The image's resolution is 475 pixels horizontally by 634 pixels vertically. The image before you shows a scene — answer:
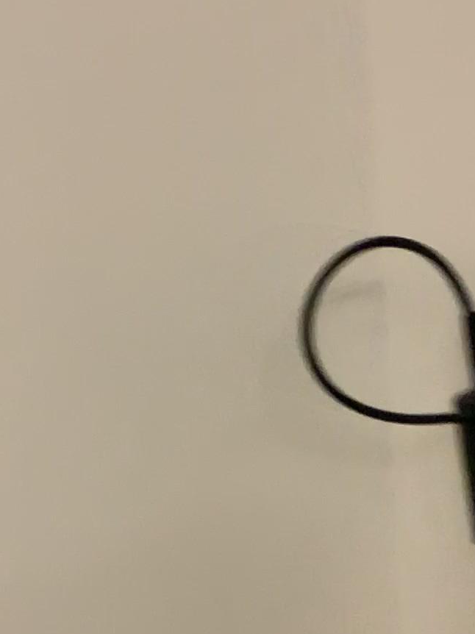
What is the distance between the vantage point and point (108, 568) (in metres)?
2.16

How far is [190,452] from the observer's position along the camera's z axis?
7.14 ft

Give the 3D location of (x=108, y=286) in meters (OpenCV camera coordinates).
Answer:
(-0.23, -0.05, 2.11)

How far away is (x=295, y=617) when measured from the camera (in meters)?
2.26

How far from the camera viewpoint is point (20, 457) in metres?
2.10

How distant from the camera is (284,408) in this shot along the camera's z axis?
221cm

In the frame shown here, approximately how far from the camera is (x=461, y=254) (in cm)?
200

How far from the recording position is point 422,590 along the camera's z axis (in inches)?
85.7

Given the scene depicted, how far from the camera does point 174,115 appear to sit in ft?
6.88

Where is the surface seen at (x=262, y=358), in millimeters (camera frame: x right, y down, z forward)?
(47, 77, 2196)

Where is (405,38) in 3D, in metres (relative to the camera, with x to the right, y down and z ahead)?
(0.29, -0.47, 2.07)

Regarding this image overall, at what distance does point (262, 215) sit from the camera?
216 cm
